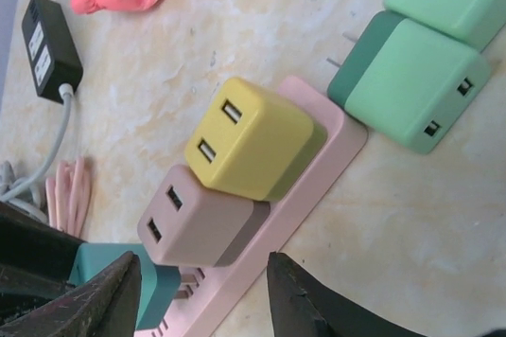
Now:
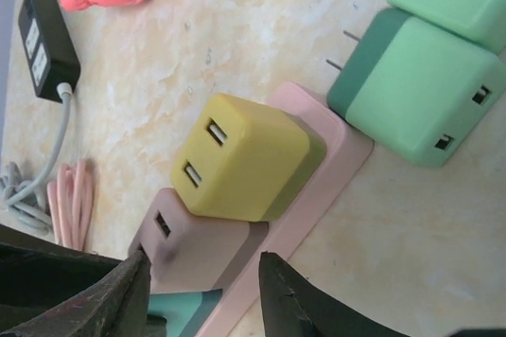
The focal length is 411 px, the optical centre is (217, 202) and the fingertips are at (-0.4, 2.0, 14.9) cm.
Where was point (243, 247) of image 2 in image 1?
[246, 226]
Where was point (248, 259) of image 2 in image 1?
[249, 240]
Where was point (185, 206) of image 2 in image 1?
[198, 180]
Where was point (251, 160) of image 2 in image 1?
[262, 138]
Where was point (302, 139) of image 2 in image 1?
[307, 124]
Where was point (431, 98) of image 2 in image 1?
[421, 89]
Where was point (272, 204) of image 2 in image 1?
[276, 185]
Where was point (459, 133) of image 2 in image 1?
[445, 121]
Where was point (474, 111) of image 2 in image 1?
[458, 101]
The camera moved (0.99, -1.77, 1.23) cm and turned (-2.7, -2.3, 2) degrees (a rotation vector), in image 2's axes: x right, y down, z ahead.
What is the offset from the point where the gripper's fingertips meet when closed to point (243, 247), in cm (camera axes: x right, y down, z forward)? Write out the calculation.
Match in image 1: (246, 226)
Lens distortion: small
Without the rotation = (246, 226) rotated by (2.7, 2.3, -2) degrees = (263, 205)
Parallax in y = 205 - 247 = -42 px
Pixels from centre = 205 - 202 = 3 px
Depth = (focal length × move down - pixels from centre × move ahead) / parallax = (411 × (-1.77) - 3 × 1.23) / (-42) = (-727.47 - 3.69) / (-42) = -731.16 / (-42) = 17.4 cm
Right of the camera = (x - centre x) × depth / focal length = (243 - 217) × 17.4 / 411 = 1.1 cm
Down from the camera = (y - centre y) × depth / focal length = (247 - 202) × 17.4 / 411 = 1.9 cm
Offset = (right, down, depth) - fingertips = (1.1, 1.9, 17.4) - (-0.4, 2.0, 14.9) = (1.5, -0.1, 2.5) cm
Between the fingers? no
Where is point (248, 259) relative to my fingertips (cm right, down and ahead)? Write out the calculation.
Match in image 1: (249, 240)
Lens distortion: small
Without the rotation = (249, 240) rotated by (2.7, 2.3, -2) degrees = (267, 219)
Parallax in y = 219 - 259 = -40 px
Pixels from centre = 219 - 202 = 17 px
Depth = (focal length × move down - pixels from centre × move ahead) / parallax = (411 × (-1.77) - 17 × 1.23) / (-40) = (-727.47 - 20.91) / (-40) = -748.38 / (-40) = 18.7 cm
Right of the camera = (x - centre x) × depth / focal length = (248 - 217) × 18.7 / 411 = 1.4 cm
Down from the camera = (y - centre y) × depth / focal length = (259 - 202) × 18.7 / 411 = 2.6 cm
Offset = (right, down, depth) - fingertips = (1.4, 2.6, 18.7) - (-0.4, 2.0, 14.9) = (1.8, 0.6, 3.8) cm
Between the fingers? no
